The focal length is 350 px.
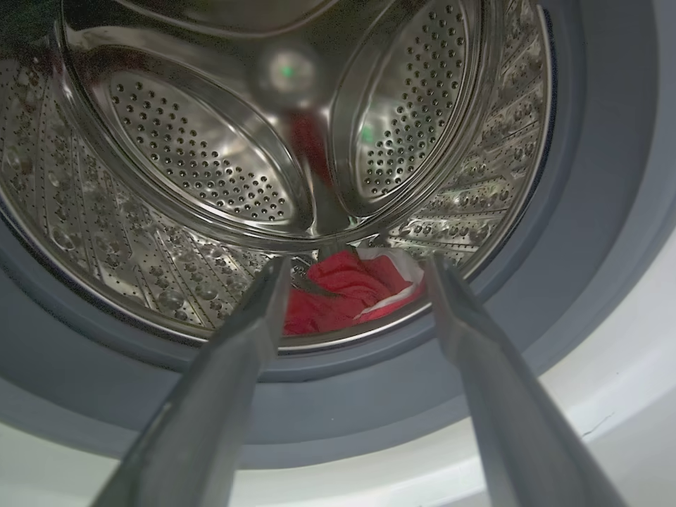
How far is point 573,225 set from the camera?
0.560ft

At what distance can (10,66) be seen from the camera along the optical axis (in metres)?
0.332

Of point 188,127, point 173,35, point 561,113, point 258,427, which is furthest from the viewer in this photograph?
point 188,127

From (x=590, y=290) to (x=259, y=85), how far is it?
0.430 m

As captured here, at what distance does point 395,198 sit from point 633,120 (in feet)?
1.475

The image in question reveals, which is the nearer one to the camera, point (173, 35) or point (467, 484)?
point (467, 484)

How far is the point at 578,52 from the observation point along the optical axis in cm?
13.5

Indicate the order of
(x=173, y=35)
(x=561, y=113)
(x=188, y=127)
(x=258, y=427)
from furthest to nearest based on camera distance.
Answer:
1. (x=188, y=127)
2. (x=173, y=35)
3. (x=258, y=427)
4. (x=561, y=113)

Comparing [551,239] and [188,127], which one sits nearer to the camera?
[551,239]

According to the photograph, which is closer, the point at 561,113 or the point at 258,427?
the point at 561,113

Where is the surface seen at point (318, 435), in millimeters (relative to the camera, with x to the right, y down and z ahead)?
(-13, 119, 230)

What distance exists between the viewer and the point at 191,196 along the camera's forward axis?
1.774 ft

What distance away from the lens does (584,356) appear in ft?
0.664

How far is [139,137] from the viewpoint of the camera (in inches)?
19.19

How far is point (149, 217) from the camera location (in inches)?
19.00

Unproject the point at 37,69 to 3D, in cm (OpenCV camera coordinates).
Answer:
(-31.7, -19.5, 36.9)

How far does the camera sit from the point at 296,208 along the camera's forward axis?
56.5cm

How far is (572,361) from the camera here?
205 millimetres

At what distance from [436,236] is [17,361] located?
42.9 centimetres

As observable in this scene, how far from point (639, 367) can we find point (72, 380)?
0.338 metres

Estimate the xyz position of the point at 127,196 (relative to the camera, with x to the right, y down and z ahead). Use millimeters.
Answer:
(-276, -75, 470)

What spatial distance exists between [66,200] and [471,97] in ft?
1.712

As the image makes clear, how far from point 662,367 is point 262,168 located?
1.615ft
